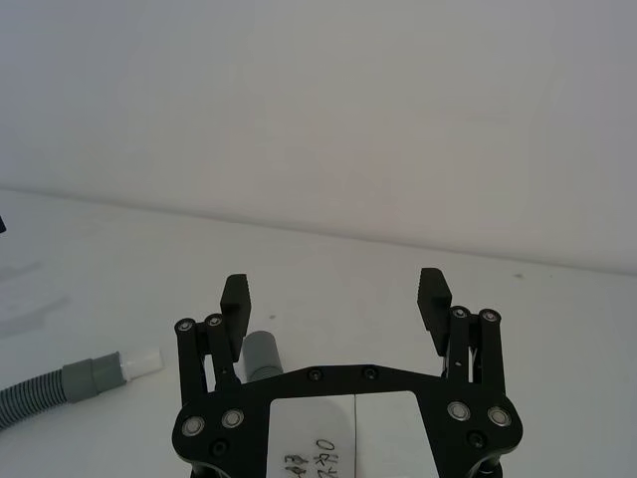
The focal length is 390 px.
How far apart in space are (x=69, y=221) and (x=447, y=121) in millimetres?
449

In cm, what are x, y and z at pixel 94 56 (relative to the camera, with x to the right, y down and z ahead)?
(-24.9, -20.1, 42.6)

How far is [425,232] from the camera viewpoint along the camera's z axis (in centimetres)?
45.5

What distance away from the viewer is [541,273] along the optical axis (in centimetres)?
42.9

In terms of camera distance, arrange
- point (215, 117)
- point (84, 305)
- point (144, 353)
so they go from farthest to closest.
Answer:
point (215, 117), point (84, 305), point (144, 353)

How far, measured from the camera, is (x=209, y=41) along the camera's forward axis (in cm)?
39.8

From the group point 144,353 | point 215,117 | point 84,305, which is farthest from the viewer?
point 215,117

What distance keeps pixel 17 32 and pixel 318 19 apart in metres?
0.334

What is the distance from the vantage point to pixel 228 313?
0.154 meters

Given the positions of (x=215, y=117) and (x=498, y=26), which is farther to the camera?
(x=215, y=117)

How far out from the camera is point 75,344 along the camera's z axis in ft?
1.051

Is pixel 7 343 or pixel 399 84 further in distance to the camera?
pixel 399 84

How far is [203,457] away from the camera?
96 millimetres

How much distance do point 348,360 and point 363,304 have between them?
0.070m

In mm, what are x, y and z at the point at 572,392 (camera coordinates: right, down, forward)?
(198, 121, 303)

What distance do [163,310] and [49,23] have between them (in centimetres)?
33.5

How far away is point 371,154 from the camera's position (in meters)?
0.423

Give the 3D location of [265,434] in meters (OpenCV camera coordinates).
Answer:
(-0.014, 0.050, 0.100)

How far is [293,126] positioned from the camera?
1.402 feet

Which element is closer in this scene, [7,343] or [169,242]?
[7,343]

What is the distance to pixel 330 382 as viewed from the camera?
11.4 cm

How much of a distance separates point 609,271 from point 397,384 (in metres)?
0.440

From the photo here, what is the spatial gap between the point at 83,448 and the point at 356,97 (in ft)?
1.223
